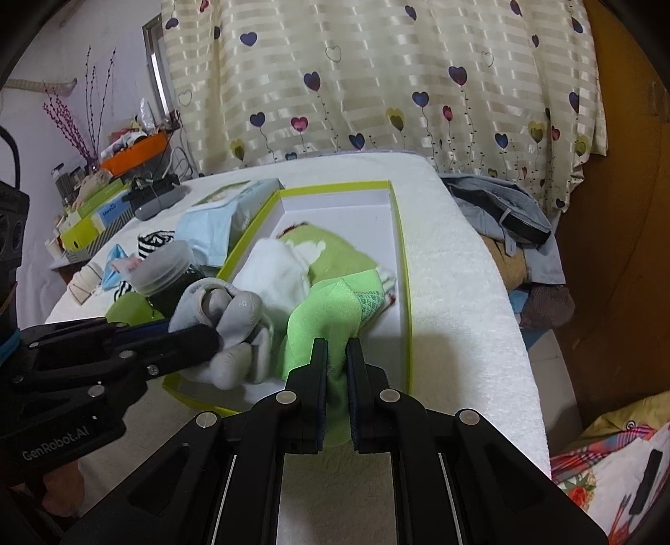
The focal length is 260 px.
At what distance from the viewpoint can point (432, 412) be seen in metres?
0.07

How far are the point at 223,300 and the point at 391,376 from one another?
11.0 centimetres

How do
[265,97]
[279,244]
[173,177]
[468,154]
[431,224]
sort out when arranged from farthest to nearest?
[468,154], [265,97], [173,177], [431,224], [279,244]

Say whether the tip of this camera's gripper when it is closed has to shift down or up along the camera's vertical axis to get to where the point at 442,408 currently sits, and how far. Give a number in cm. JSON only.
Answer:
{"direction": "down", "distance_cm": 3.9}

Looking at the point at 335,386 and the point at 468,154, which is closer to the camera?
the point at 335,386

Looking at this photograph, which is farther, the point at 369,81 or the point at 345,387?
the point at 369,81

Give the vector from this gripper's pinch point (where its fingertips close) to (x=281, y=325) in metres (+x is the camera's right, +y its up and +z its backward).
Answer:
(-0.032, 0.011, -0.018)

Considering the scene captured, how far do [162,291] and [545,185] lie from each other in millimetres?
1061

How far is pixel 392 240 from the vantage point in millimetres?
260

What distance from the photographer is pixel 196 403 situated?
5.20 inches

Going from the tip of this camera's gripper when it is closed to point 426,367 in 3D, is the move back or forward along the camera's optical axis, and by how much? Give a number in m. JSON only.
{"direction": "forward", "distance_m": 0.024}

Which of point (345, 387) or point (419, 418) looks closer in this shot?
point (419, 418)

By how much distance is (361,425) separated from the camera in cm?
7.0

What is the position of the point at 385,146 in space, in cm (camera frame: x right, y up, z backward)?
(15.0, 39.1, -66.7)

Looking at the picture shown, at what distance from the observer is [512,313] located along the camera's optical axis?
0.17 meters

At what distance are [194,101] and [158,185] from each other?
0.28 meters

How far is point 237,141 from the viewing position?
0.65m

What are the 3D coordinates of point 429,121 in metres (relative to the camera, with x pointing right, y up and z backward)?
(0.269, 0.445, -0.583)

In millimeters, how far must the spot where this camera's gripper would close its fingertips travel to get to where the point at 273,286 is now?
60

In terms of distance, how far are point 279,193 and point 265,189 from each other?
32mm

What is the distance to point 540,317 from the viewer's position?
491 mm

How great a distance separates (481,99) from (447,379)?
786mm

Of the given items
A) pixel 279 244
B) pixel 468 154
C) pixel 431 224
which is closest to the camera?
pixel 279 244

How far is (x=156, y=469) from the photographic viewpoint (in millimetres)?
41

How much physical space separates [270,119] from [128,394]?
76.2 cm

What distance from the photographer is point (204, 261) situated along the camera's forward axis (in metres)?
0.23

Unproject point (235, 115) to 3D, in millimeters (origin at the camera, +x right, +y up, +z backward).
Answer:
(-287, 484, -604)
